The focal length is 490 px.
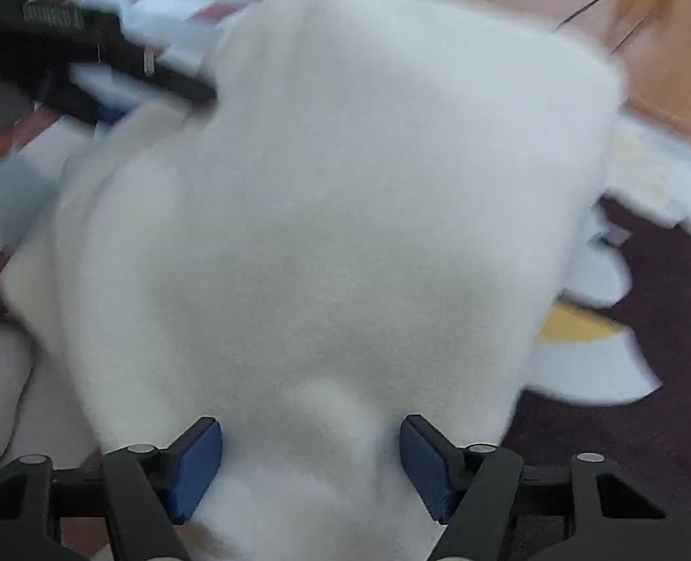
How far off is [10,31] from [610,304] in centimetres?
32.4

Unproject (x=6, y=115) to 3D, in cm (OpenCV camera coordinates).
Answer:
(-17.1, -9.0, 20.2)

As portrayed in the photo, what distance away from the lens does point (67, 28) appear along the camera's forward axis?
0.183m

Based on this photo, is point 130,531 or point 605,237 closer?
point 130,531

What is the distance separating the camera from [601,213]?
271 millimetres

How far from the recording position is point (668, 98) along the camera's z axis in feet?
1.203

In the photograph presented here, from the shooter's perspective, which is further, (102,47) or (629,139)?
(629,139)

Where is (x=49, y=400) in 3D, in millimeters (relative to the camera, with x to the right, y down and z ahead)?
(-174, 68, 249)

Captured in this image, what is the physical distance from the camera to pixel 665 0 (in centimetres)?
52.7

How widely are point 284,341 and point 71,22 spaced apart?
0.179 m

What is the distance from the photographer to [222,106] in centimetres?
23.1

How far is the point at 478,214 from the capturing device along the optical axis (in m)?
0.168

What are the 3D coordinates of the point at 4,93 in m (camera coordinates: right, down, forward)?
(-0.171, -0.101, 0.198)

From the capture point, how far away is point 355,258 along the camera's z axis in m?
0.173

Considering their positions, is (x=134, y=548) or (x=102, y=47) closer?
(x=134, y=548)

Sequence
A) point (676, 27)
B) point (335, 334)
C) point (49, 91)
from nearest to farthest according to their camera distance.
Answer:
1. point (335, 334)
2. point (49, 91)
3. point (676, 27)

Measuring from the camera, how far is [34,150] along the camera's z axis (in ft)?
1.354

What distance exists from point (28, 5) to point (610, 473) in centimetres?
27.6

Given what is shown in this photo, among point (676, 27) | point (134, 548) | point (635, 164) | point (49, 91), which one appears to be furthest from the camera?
point (676, 27)

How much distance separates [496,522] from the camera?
0.066 meters

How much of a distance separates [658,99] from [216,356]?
43.0cm

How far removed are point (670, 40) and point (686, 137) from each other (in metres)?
0.253

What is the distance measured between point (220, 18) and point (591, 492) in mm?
596
